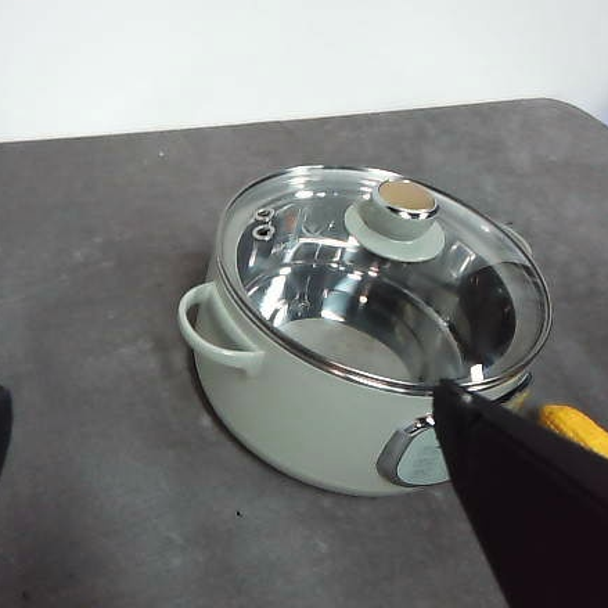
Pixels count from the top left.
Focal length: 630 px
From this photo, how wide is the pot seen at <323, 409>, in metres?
Approximately 0.206 m

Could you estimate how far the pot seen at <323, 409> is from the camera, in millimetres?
Approximately 392 mm

